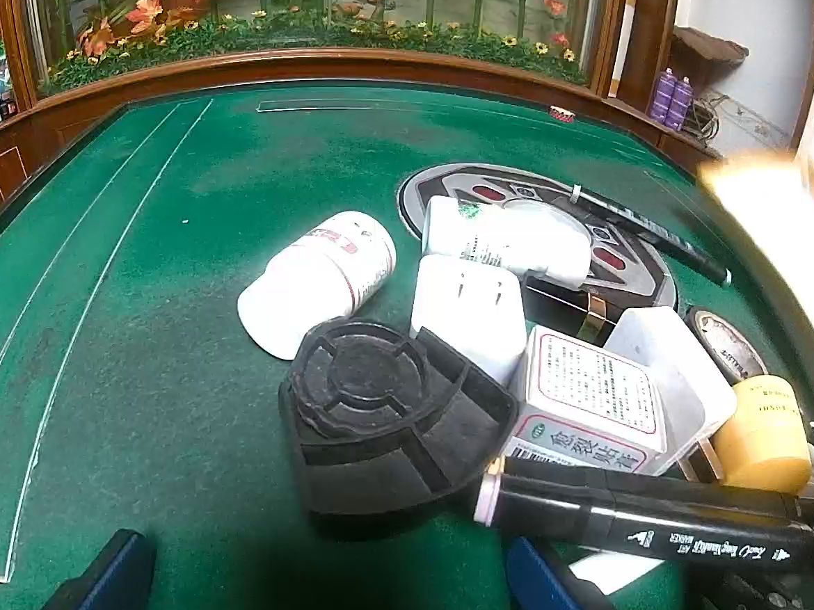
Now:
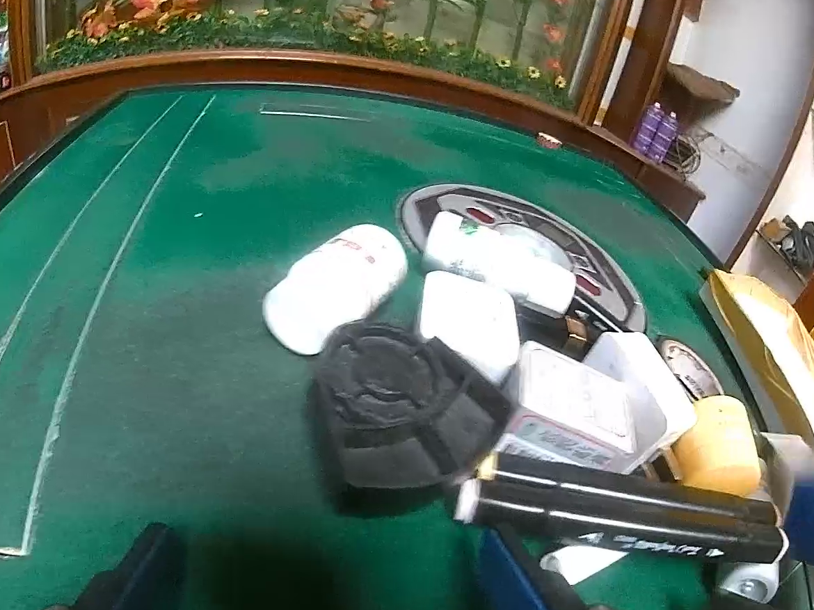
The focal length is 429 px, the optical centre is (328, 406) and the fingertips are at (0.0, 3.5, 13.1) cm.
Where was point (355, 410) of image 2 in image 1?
[326, 421]
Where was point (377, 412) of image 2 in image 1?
[353, 422]
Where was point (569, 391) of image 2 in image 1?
[586, 382]
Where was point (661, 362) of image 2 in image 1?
[693, 340]
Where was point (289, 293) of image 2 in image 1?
[263, 293]
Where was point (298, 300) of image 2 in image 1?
[275, 300]
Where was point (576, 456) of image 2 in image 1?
[597, 459]
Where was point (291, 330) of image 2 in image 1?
[273, 333]
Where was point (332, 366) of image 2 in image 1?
[303, 373]
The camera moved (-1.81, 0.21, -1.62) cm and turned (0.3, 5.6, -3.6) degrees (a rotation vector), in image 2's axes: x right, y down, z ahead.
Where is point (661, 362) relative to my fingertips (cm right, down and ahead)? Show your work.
Same point in image 1: (693, 340)
Lens distortion: too large to triangulate
Estimated depth ≈ 14.1 cm
Right of the camera ≈ 14.1 cm
Down from the camera ≈ -1.9 cm
From the fingertips = (right, down, depth) - fingertips = (14.1, -1.9, 14.1) - (0.0, 3.5, 13.1) = (14.1, -5.4, 1.0) cm
Is that point where the fingertips would close? no
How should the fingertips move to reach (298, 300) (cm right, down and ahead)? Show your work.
Same point in image 1: (275, 300)
Lens distortion: small
With the camera's turn undone = (275, 300) rotated by (-0.3, -5.6, 3.6) degrees = (239, 296)
Shift in x = 239 - 298 = -59 px
Pixels from centre = 239 - 328 = -89 px
Depth = (focal length × move right - pixels from centre × move ahead) / shift = (429 × (-1.81) - (-89) × (-1.62)) / (-59) = (-776.49 - 144.18) / (-59) = -920.67 / (-59) = 15.6 cm
Right of the camera = (x - centre x) × depth / focal length = (298 - 328) × 15.6 / 429 = -1.1 cm
Down from the camera = (y - centre y) × depth / focal length = (300 - 406) × 15.6 / 429 = -3.9 cm
From the fingertips = (right, down, depth) - fingertips = (-1.1, -3.9, 15.6) - (0.0, 3.5, 13.1) = (-1.1, -7.4, 2.5) cm
Is that point where the fingertips would close? no
